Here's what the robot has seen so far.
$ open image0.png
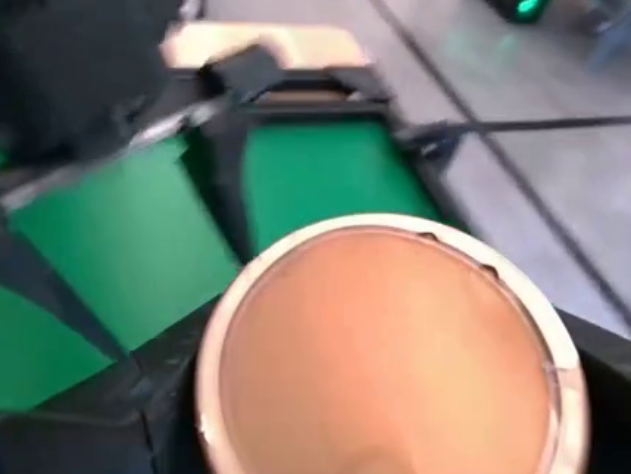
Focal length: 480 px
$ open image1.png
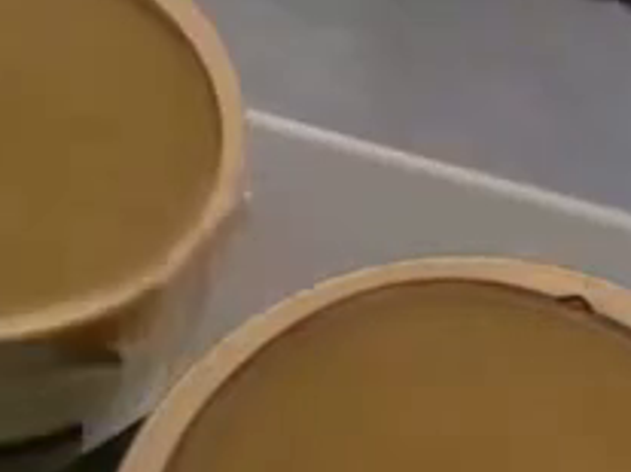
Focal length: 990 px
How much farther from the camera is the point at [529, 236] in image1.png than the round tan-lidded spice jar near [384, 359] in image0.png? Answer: 0.10 m
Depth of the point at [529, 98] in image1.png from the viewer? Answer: 1.54 m
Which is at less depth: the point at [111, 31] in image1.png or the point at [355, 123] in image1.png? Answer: The point at [111, 31] in image1.png
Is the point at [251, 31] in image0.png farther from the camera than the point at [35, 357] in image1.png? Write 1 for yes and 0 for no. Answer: 1
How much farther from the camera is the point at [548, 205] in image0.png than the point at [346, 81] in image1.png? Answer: 0.47 m
